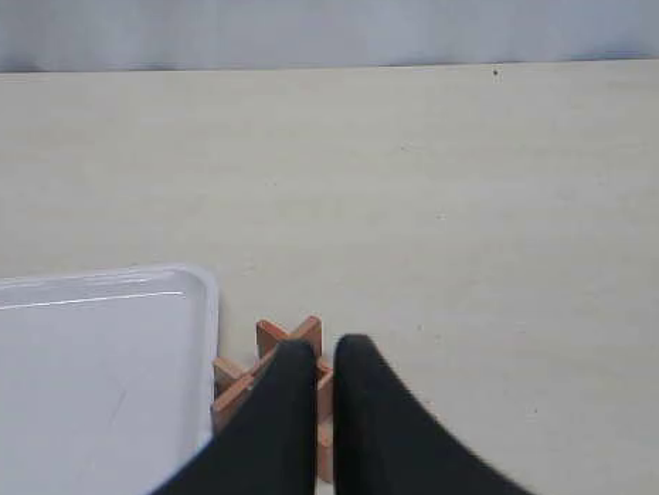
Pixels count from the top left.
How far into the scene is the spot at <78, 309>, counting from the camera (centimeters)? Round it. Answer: 40 cm
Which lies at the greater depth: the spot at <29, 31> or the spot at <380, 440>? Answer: the spot at <29, 31>
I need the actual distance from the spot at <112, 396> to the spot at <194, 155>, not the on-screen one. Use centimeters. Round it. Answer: 25 cm
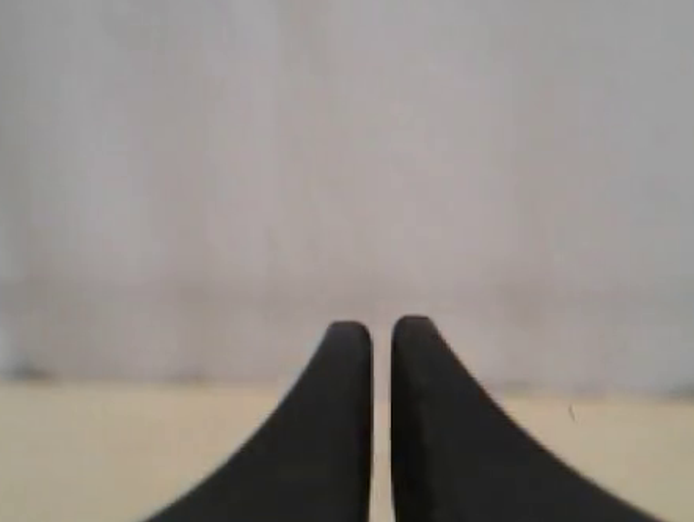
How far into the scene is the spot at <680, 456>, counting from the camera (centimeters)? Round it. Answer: 61 cm
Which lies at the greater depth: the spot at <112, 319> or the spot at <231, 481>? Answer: the spot at <112, 319>
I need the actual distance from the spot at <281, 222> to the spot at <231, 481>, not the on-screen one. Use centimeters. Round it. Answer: 51 cm
